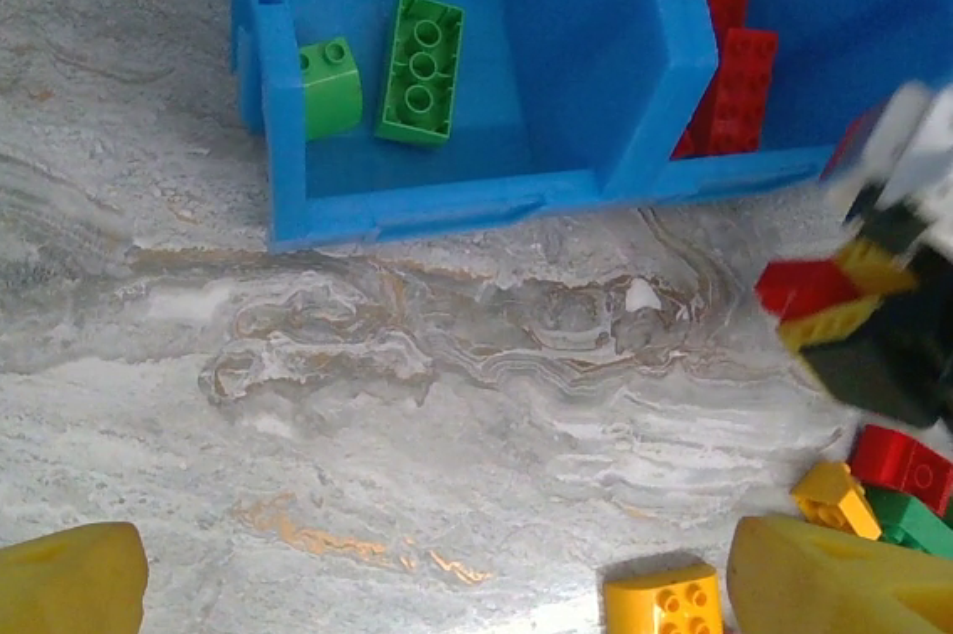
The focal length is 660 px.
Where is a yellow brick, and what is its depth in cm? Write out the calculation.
Location: (668, 611)
Edge pixels: (606, 623), (718, 602)
Apparent span = √((718 − 606)² + (623 − 602)²) = 114 px
Real span ≈ 5.7 cm
Depth = focal length × real span ÷ apparent span = 660 × 5.7 ÷ 114 = 33.0 cm
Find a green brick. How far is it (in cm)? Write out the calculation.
Location: (425, 41)
Edge pixels: (411, 144), (434, 0)
Apparent span = √((434 − 411)² + (144 − 0)²) = 146 px
Real span ≈ 6.8 cm
Depth = focal length × real span ÷ apparent span = 660 × 6.8 ÷ 146 = 30.7 cm
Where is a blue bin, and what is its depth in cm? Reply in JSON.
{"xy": [589, 57], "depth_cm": 27.7}
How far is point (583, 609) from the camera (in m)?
0.33
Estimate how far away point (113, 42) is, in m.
0.29
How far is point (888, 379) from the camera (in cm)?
25.4
